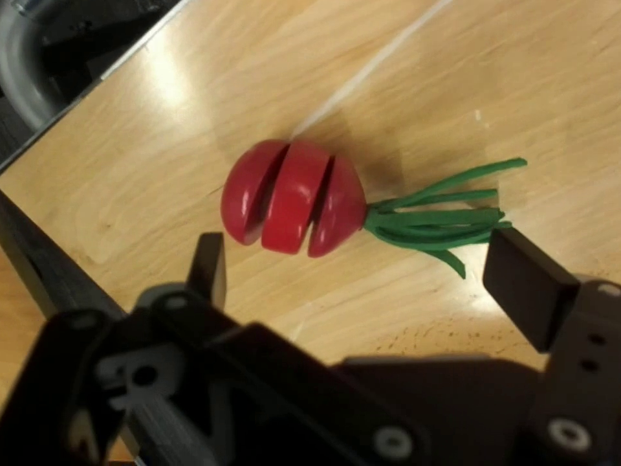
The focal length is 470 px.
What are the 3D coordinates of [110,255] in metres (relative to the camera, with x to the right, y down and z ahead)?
(-0.120, 0.013, 0.279)

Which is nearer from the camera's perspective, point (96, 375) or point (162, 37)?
point (96, 375)

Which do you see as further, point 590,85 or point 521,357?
point 521,357

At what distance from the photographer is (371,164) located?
0.726 ft

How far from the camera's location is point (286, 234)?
0.191m

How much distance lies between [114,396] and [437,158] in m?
0.167

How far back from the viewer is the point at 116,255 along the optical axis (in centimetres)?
27.8

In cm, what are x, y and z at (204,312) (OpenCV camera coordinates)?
(-2.3, 1.7, 10.3)

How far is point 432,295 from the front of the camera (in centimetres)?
24.9

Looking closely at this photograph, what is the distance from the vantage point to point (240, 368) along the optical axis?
8.1cm

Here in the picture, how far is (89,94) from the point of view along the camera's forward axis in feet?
0.765

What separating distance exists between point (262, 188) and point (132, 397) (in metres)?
0.113

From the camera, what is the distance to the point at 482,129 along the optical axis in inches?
8.12

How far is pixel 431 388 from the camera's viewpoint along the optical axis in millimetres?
85

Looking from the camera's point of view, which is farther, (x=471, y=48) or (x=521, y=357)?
(x=521, y=357)

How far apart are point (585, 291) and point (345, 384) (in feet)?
0.227

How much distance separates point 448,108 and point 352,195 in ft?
0.187

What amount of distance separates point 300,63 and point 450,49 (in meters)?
0.062

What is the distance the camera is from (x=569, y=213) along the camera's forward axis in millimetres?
216

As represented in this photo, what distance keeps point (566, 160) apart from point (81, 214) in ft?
0.816

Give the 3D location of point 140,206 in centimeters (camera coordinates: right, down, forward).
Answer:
(-9.4, -1.4, 25.8)

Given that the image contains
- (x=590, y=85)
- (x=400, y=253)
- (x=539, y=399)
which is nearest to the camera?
(x=539, y=399)

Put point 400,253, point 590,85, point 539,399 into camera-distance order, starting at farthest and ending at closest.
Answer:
1. point 400,253
2. point 590,85
3. point 539,399
